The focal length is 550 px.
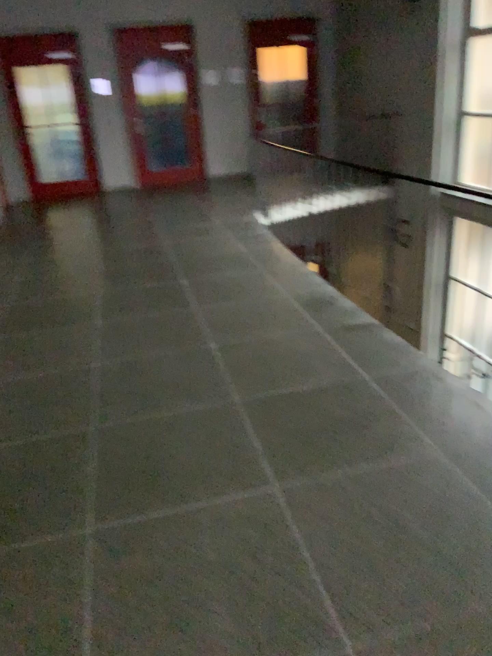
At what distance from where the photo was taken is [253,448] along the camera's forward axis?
7.56 feet

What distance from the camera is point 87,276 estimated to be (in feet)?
15.5

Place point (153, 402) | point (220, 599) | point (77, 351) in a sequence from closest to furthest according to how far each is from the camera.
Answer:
point (220, 599) → point (153, 402) → point (77, 351)

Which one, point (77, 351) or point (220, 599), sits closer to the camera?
point (220, 599)

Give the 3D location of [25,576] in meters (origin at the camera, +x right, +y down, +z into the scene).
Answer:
(-0.71, 0.82, 1.76)

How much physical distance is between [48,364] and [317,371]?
1.57m

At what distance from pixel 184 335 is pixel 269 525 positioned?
1.74 meters

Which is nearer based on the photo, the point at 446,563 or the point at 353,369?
the point at 446,563

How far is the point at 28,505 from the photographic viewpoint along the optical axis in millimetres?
2078

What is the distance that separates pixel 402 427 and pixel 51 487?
4.85 feet

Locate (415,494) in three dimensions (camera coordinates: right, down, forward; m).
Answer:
(0.62, 0.63, 1.98)

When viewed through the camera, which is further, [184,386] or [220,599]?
[184,386]

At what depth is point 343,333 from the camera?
3.34m

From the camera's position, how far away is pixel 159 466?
2.23 metres

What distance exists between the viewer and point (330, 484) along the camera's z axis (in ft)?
6.76

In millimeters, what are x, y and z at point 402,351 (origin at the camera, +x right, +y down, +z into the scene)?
(880, 169, 3055)

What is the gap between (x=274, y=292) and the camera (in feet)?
13.4

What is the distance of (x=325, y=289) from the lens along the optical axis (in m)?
4.08

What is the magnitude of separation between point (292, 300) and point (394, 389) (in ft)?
4.56

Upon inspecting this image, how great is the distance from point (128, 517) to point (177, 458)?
36 cm

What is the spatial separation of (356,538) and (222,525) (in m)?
0.45

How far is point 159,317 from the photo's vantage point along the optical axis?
3.75m

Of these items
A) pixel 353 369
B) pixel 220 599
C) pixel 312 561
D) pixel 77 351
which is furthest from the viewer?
pixel 77 351
